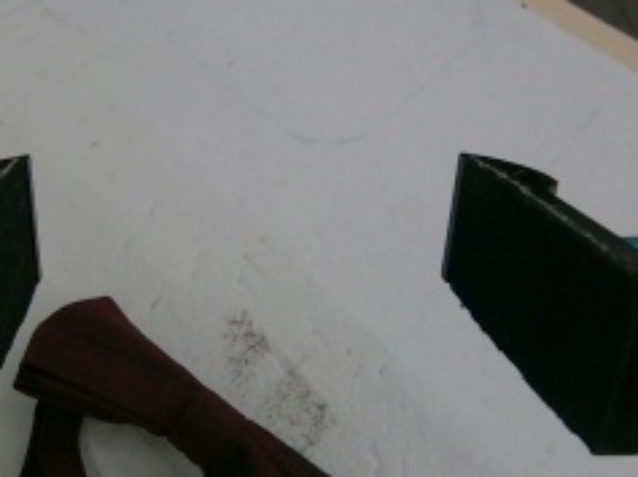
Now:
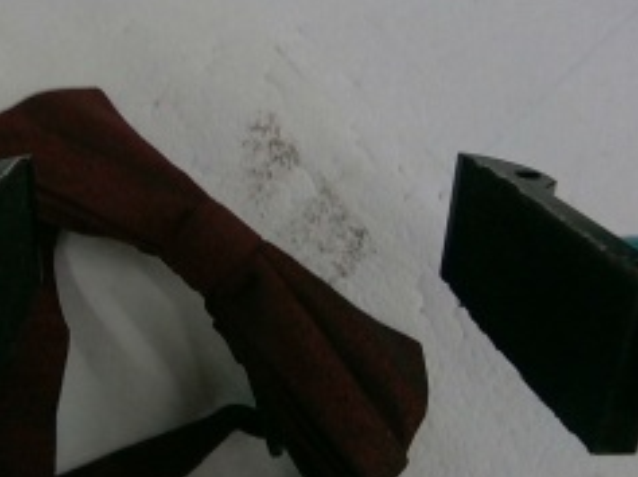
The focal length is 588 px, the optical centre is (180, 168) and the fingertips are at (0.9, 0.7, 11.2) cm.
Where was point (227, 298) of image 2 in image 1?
[222, 470]
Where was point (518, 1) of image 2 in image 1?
[425, 209]
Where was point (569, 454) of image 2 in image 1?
out of view
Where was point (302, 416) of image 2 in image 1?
out of view
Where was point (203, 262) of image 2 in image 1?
[201, 440]
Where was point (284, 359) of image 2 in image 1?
out of view
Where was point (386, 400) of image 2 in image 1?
out of view
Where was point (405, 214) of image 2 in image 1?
[355, 389]
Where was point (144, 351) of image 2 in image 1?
out of view
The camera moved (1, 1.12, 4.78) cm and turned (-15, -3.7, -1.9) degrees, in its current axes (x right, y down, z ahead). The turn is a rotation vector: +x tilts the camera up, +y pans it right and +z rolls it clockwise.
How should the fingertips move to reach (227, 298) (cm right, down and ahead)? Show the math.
Match in image 1: (222, 470)
Lens distortion: small
Without the rotation = (222, 470) rotated by (15, 3.7, 1.9) degrees = (248, 298)
Disparity in x = 248 - 227 = 21 px
Pixels from centre = 248 - 180 = 68 px
Depth = (focal length · move right - pixels from centre · move ahead) / disparity = (588 · 1 - 68 · 4.78) / 21 = (588 - 325.04) / 21 = 262.96 / 21 = 12.5 cm
Right of the camera = (x - centre x) · depth / focal length = (227 - 180) · 12.5 / 588 = 1.0 cm
Down from the camera = (y - centre y) · depth / focal length = (298 - 168) · 12.5 / 588 = 2.8 cm
From the fingertips = (right, down, depth) - fingertips = (1.0, 2.8, 12.5) - (0.9, 0.7, 11.2) = (0.1, 2.1, 1.3) cm
Is that point where the fingertips would close? no
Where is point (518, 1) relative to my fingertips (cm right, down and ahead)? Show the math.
Match in image 1: (425, 209)
Lens distortion: small
Without the rotation = (425, 209) rotated by (15, 3.7, 1.9) degrees = (476, 62)
Disparity in y = 62 - 1 = 61 px
Pixels from centre = 62 - 168 = -106 px
Depth = (focal length · move down - pixels from centre · move ahead) / disparity = (588 · 1.12 - (-106) · 4.78) / 61 = (658.56 - (-506.68)) / 61 = 1165.24 / 61 = 19.1 cm
Right of the camera = (x - centre x) · depth / focal length = (518 - 180) · 19.1 / 588 = 11.0 cm
Down from the camera = (y - centre y) · depth / focal length = (1 - 168) · 19.1 / 588 = -5.4 cm
From the fingertips = (right, down, depth) - fingertips = (11.0, -5.4, 19.1) - (0.9, 0.7, 11.2) = (10.1, -6.1, 7.9) cm
Is that point where the fingertips would close? no
